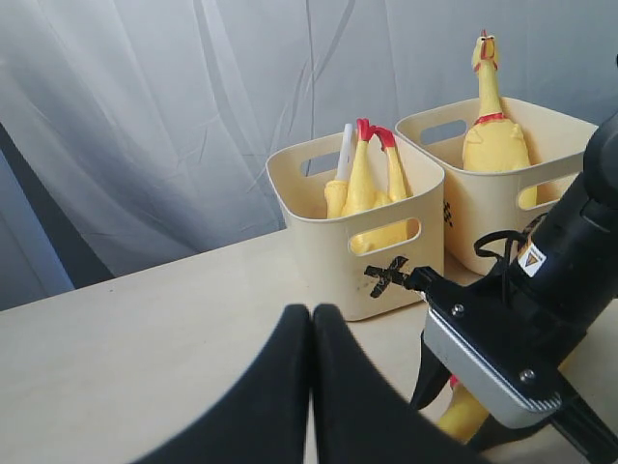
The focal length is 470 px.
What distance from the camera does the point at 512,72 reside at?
89.3 cm

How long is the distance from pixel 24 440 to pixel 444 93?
80.6cm

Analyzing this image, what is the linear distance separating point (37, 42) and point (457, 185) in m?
0.668

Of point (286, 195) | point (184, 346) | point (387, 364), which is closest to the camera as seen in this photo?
point (387, 364)

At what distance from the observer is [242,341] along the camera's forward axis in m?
0.553

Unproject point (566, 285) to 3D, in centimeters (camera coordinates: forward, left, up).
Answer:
(26.3, -14.2, -4.1)

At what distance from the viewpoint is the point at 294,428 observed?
0.220 ft

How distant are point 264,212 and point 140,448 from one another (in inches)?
21.14

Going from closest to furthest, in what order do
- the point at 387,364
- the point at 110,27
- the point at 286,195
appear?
the point at 387,364 → the point at 286,195 → the point at 110,27

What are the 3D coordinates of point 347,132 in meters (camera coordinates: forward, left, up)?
(0.683, -0.056, 0.112)

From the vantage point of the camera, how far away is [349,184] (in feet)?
2.107

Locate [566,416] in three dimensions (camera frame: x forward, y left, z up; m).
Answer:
(0.247, -0.133, -0.106)

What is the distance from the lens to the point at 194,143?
2.780 ft

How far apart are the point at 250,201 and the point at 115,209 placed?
0.923ft

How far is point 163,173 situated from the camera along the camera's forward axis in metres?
0.878

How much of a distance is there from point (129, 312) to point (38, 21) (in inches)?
18.24

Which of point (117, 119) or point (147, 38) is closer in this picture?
point (147, 38)

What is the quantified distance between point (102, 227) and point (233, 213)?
29.0 cm

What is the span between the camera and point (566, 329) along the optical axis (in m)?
0.264

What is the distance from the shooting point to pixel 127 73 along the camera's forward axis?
776 millimetres

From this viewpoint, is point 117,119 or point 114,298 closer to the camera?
point 114,298

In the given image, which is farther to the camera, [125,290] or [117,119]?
[117,119]

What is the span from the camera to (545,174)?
0.483 meters
